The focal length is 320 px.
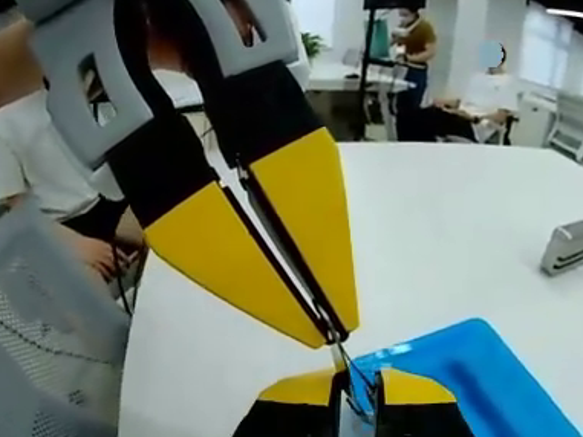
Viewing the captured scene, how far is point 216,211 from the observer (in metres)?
0.070

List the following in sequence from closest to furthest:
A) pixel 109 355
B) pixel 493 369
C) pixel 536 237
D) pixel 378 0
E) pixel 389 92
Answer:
1. pixel 493 369
2. pixel 109 355
3. pixel 536 237
4. pixel 378 0
5. pixel 389 92

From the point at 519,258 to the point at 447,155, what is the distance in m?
0.415

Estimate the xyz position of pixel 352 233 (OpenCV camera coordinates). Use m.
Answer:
(0.081, 0.020, 0.428)

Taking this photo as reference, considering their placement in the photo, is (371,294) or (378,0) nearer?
(371,294)

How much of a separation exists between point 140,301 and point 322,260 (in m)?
0.310

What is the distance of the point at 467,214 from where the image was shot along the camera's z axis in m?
0.466

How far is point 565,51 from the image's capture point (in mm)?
3159

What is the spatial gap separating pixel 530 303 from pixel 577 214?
36.1 cm

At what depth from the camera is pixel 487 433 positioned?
175mm

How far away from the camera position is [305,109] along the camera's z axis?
7.2 centimetres

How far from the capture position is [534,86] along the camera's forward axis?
3379 millimetres

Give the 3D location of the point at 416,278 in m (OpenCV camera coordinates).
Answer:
(0.142, 0.071, 0.346)

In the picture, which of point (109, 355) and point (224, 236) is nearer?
point (224, 236)

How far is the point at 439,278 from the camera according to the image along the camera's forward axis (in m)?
0.343

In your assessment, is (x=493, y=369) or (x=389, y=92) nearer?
(x=493, y=369)

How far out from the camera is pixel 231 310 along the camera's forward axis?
31.2 cm

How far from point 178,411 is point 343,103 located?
2431 mm

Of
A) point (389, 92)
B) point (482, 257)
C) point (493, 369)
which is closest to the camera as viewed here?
point (493, 369)

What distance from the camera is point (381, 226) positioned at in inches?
17.38

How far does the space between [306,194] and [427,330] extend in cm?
26.8

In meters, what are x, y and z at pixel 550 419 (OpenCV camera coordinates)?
(0.168, 0.145, 0.137)

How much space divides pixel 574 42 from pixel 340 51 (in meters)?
3.876
